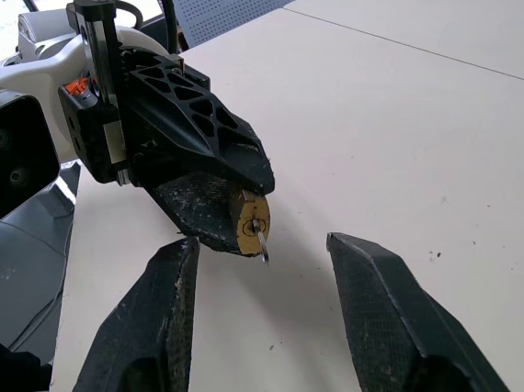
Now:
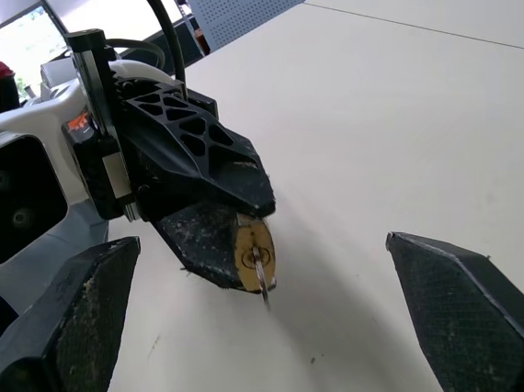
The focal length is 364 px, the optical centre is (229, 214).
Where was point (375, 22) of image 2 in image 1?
[350, 32]
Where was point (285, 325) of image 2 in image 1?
[257, 303]
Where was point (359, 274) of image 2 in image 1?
hidden
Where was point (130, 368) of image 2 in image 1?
hidden
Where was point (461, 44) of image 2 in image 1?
[426, 58]
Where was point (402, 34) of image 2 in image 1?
[374, 45]
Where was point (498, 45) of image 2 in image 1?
[457, 61]
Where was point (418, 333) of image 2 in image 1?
on the gripper
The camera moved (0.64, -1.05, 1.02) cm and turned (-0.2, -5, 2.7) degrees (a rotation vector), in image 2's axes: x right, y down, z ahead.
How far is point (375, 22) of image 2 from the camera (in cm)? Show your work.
Match in image 1: (350, 32)
Lens distortion: small
Without the rotation = (350, 32) rotated by (0.2, 5, -2.7) degrees = (377, 18)
Parallax in y = 18 - 22 = -4 px, too small to triangulate
Estimated depth: about 39.7 cm
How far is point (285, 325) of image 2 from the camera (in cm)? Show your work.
Match in image 1: (257, 303)
Lens distortion: small
Without the rotation = (257, 303) rotated by (0.2, 5, -2.7) degrees = (293, 300)
Parallax in y = 300 - 325 = -25 px
Pixels from centre = 300 - 214 = 86 px
Depth = (focal length * move down - pixels from centre * move ahead) / parallax = (364 * (-1.05) - 86 * 1.02) / (-25) = (-382.2 - 87.72) / (-25) = -469.92 / (-25) = 18.8 cm
